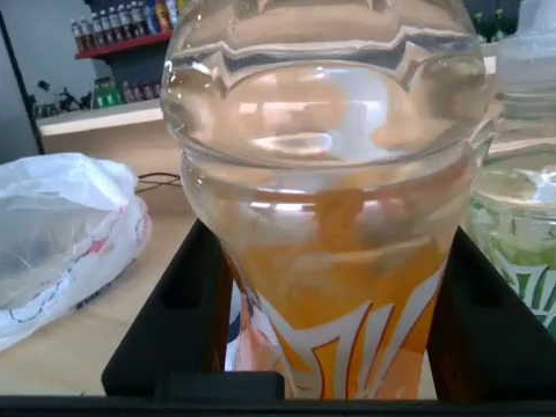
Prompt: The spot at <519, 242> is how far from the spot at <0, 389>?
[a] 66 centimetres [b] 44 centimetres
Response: b

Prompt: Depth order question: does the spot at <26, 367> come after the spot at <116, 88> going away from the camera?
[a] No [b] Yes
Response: a

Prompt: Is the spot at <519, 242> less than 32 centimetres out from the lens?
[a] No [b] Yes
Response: b

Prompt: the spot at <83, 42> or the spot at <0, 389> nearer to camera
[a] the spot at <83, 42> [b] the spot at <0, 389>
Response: b

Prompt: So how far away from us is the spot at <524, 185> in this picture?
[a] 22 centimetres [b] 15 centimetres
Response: b

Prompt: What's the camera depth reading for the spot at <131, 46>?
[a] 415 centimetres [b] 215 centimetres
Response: b

